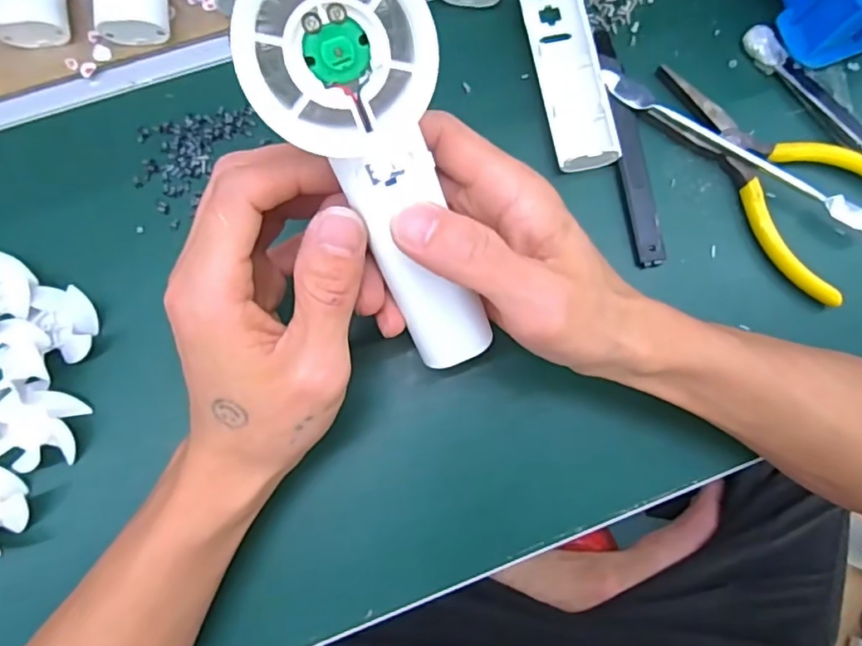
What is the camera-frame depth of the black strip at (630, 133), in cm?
31.3
